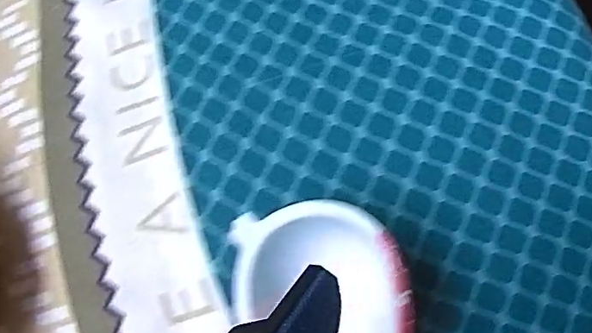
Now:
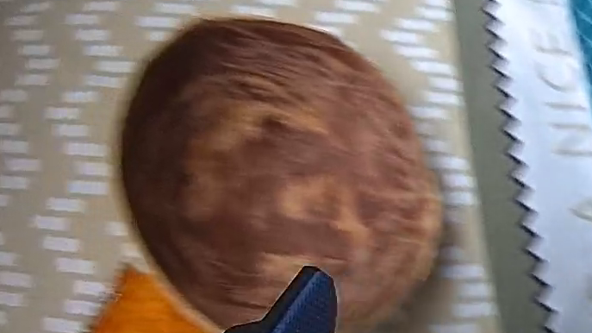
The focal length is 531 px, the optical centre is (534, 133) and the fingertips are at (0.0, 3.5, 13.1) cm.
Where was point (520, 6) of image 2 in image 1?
[101, 12]
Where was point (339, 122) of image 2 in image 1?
out of view
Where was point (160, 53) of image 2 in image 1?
out of view
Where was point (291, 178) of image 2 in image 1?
out of view
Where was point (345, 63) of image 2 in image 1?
out of view
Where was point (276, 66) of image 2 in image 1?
out of view
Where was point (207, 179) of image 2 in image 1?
out of view
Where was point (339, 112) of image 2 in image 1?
out of view
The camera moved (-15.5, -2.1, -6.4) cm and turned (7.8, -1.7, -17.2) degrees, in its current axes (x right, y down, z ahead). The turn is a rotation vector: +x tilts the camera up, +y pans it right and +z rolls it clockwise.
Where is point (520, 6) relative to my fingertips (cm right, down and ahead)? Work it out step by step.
In image 1: (101, 12)
Lens distortion: too large to triangulate
Depth ≈ 24.6 cm
Right of the camera = (x - centre x) · depth / focal length = (520 - 534) · 24.6 / 531 = -0.6 cm
Down from the camera = (y - centre y) · depth / focal length = (6 - 133) · 24.6 / 531 = -5.9 cm
From the fingertips = (right, down, depth) - fingertips = (-0.6, -5.9, 24.6) - (0.0, 3.5, 13.1) = (-0.6, -9.4, 11.5) cm
Between the fingers? no
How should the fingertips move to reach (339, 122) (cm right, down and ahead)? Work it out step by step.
In image 1: out of view, so can't triangulate
Depth ≈ 17.7 cm
Right of the camera ≈ -6.8 cm
Down from the camera ≈ -0.4 cm
From the fingertips = (right, down, depth) - fingertips = (-6.8, -0.4, 17.7) - (0.0, 3.5, 13.1) = (-6.8, -3.9, 4.6) cm
Between the fingers? no
